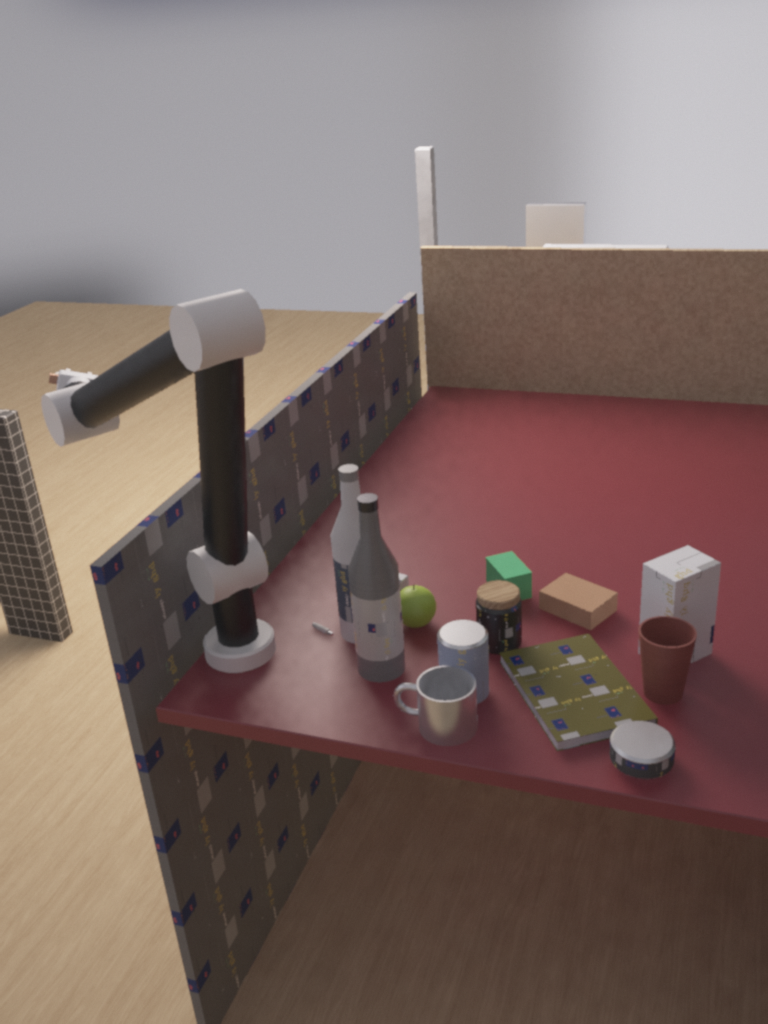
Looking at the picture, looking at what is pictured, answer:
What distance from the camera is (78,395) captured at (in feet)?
5.12

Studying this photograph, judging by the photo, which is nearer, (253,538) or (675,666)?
(675,666)

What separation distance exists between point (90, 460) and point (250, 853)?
2.84m

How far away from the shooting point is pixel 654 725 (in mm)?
1358

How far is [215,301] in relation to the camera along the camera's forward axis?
1.29m

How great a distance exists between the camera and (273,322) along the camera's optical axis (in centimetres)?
623.8

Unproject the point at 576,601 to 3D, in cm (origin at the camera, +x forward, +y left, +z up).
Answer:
(164.4, -31.8, -14.8)

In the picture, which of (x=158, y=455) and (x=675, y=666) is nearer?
(x=675, y=666)

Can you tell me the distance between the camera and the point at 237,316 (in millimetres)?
1288

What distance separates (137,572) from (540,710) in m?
0.63

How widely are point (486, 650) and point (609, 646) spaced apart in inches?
9.89

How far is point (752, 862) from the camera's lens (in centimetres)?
219.1

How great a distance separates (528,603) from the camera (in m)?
1.71

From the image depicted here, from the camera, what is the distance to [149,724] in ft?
5.17

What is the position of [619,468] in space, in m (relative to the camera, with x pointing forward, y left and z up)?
(2.167, -0.513, 0.095)

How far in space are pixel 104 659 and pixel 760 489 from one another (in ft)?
6.53

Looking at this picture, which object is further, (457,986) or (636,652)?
(457,986)

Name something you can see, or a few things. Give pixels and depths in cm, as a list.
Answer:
- bottle (375,599): 147.5 cm
- jar (500,615): 154.6 cm
